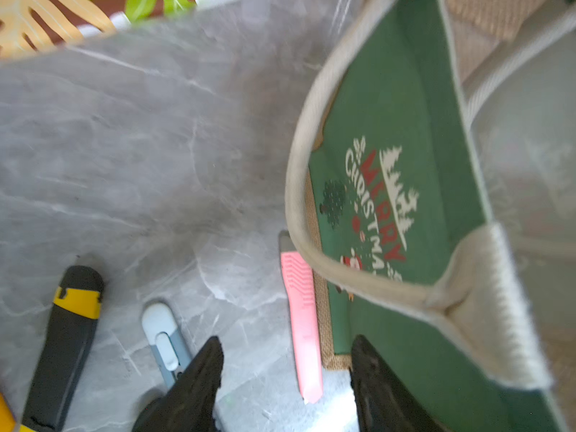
Prompt: How far forward along the tool axis does the small grey-blue cutter @ x=165, y=336 sit relative to the gripper's fingertips?
Response: 9.7 centimetres.

Prompt: Looking at the image, how far left or right of the fingertips is the small grey-blue cutter @ x=165, y=336?
Response: Left 11.8 centimetres.

Prompt: Tell the distance of the fingers tips to the slim pink cutter @ x=302, y=329.
Response: 17.5 centimetres.

